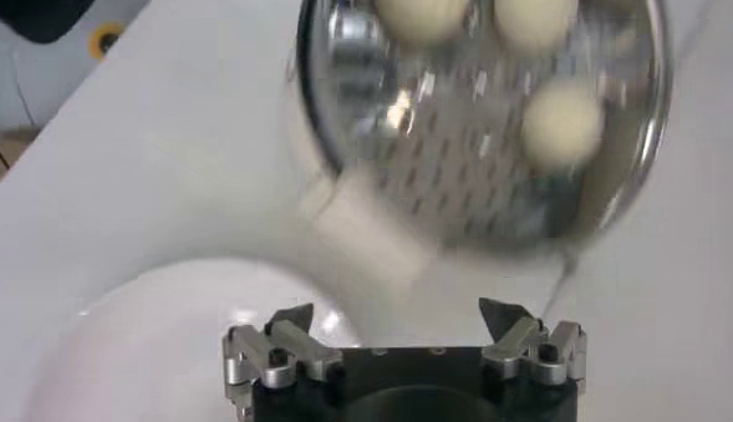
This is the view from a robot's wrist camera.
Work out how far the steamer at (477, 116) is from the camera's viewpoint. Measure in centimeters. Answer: Looks like 35.2 cm.
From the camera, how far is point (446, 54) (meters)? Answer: It's about 0.338 m away.
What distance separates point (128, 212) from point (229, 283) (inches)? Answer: Roughly 4.5 in in a straight line.
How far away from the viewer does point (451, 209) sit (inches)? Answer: About 13.7 in from the camera.
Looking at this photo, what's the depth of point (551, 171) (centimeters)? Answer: Estimated at 36.5 cm.
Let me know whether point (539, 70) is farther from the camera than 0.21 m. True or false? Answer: True
